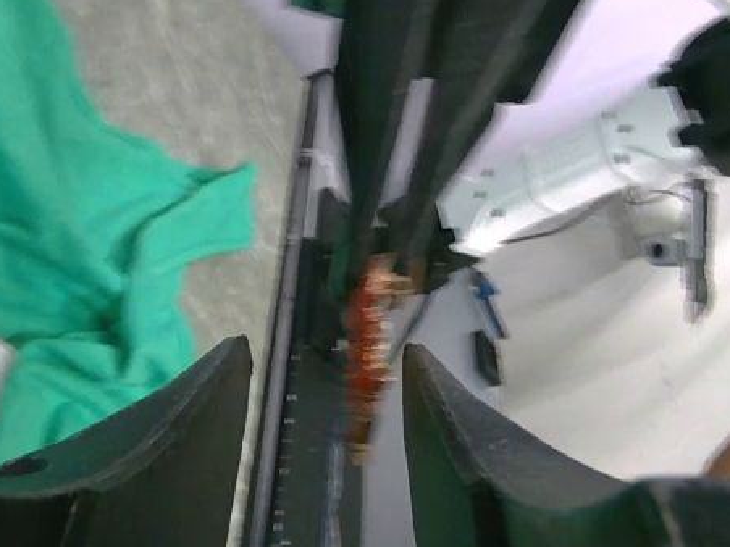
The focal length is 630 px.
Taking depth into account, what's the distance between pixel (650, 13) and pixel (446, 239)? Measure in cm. approximately 40.1 cm
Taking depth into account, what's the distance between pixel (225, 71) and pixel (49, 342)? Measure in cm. approximately 35.5 cm
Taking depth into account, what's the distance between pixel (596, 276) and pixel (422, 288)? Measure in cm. approximately 77.6 cm
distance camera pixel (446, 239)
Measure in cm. approximately 53.9 cm
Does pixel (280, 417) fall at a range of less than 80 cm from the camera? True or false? true
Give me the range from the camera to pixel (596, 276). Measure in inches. approximately 48.4 in
